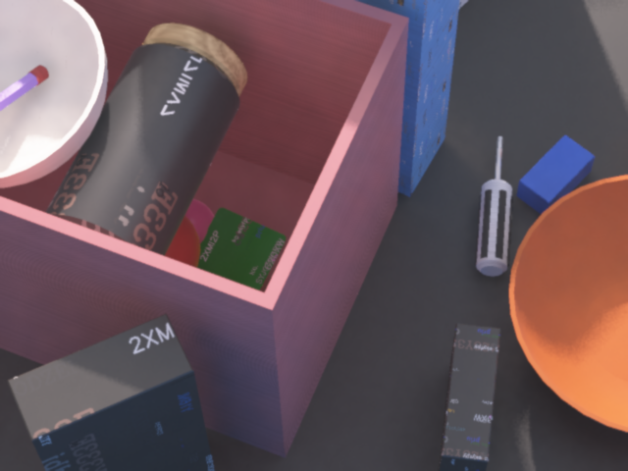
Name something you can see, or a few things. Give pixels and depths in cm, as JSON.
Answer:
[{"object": "box", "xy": [469, 398], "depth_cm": 96.4}, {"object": "screwdriver", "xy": [495, 223], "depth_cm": 107.4}]

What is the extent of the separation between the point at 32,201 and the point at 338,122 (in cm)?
23.2

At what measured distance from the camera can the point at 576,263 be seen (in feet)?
3.505

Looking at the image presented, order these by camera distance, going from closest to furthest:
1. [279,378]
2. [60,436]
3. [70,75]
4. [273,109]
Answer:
[60,436]
[279,378]
[70,75]
[273,109]

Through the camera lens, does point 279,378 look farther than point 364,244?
No

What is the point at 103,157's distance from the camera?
36.11 inches

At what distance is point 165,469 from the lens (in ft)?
3.112

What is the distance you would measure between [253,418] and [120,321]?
0.365 feet

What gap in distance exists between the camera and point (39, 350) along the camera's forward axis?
1.032 meters

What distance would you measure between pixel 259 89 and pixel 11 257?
21.3cm

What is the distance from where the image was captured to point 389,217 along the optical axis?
109.1cm

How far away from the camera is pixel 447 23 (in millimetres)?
985

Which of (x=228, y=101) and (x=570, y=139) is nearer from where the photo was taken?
(x=228, y=101)

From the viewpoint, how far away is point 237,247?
104.8cm

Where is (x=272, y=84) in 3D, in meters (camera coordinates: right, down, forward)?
(-0.027, -0.097, 1.020)

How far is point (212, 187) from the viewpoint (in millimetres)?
1112

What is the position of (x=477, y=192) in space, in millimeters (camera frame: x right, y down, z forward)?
(114, -30, 1111)

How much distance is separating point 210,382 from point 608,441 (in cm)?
26.4
